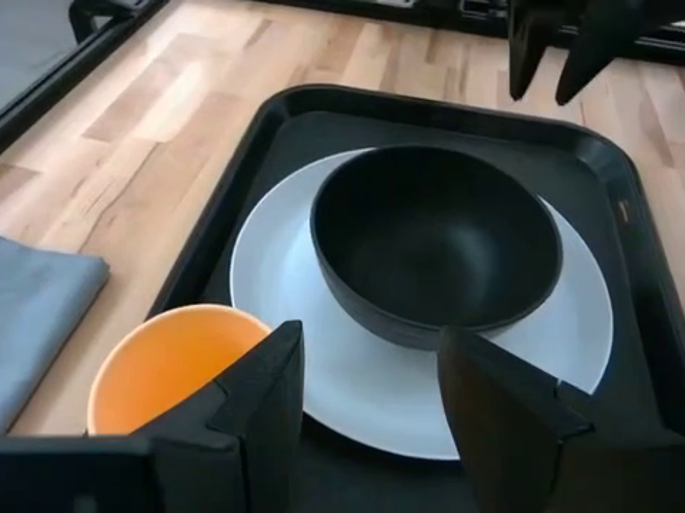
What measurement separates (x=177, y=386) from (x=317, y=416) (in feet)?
0.300

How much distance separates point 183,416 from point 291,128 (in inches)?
17.01

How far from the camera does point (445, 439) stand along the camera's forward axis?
10.96 inches

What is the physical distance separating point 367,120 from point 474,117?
0.355 ft

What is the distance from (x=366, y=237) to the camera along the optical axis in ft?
1.081

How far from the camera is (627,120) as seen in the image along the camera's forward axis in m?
0.515

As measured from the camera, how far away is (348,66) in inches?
21.69

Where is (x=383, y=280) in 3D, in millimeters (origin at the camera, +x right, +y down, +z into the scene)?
(28, 17, 325)

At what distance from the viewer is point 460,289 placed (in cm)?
32.0

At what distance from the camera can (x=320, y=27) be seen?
1.988ft

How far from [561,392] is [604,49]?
28.2 cm

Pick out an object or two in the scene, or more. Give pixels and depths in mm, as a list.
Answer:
- cup (176, 362): 220 mm

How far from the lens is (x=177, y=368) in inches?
8.68

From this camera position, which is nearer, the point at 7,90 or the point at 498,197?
the point at 498,197

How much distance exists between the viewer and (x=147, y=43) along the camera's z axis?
0.559m

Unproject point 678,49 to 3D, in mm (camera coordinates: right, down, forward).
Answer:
(426, -263, 594)

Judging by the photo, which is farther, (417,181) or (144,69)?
(144,69)

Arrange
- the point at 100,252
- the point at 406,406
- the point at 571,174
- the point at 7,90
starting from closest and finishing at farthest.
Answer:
the point at 406,406, the point at 100,252, the point at 571,174, the point at 7,90
